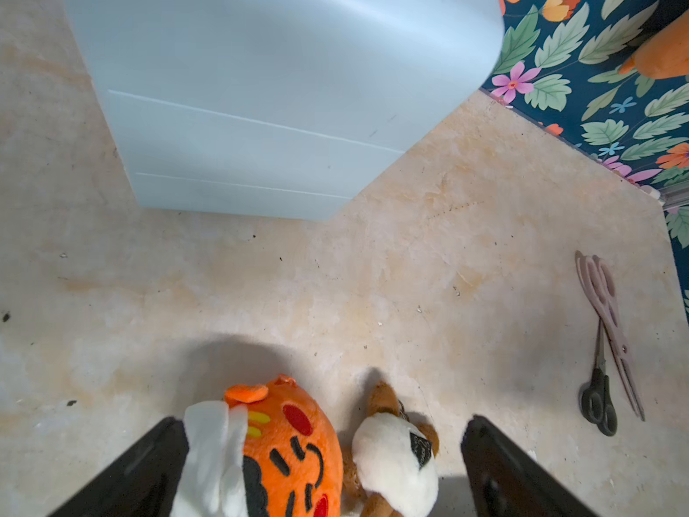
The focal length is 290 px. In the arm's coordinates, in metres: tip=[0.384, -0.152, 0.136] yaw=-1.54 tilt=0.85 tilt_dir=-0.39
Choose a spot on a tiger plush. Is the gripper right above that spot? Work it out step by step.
Tiger plush: at (286, 450)
Spot straight below the gripper: (267, 399)
Error right in the image ~ 0.008 m
Error up in the image ~ -0.021 m
Image right, in the arm's axes = (cos(yaw), sin(yaw)) = (cos(-1.54), sin(-1.54)) = (0.031, -1.000)
Image up, in the arm's axes = (-sin(yaw), cos(yaw)) = (1.000, 0.031)
Move = error right * image right + error up * image up = 0.008 * (0.031, -1.000) + (-0.021) * (1.000, 0.031) = (-0.021, -0.009) m
Target = tip + move = (0.384, -0.152) + (-0.021, -0.009) = (0.363, -0.161) m
Distance to move = sqrt((-0.021)**2 + (-0.009)**2) = 0.023 m
Lined up (within 0.02 m)? 0.023 >= 0.02, so no
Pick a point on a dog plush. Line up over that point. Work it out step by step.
Dog plush: at (397, 459)
Spot straight below the gripper: (267, 399)
Error right in the image ~ 0.089 m
Error up in the image ~ -0.039 m
Image right, in the arm's axes = (cos(yaw), sin(yaw)) = (cos(-1.54), sin(-1.54)) = (0.031, -1.000)
Image up, in the arm's axes = (-sin(yaw), cos(yaw)) = (1.000, 0.031)
Move = error right * image right + error up * image up = 0.089 * (0.031, -1.000) + (-0.039) * (1.000, 0.031) = (-0.036, -0.090) m
Target = tip + move = (0.384, -0.152) + (-0.036, -0.090) = (0.348, -0.242) m
Distance to move = sqrt((-0.036)**2 + (-0.090)**2) = 0.097 m
Lined up before moving (within 0.02 m)? 0.097 >= 0.02, so no
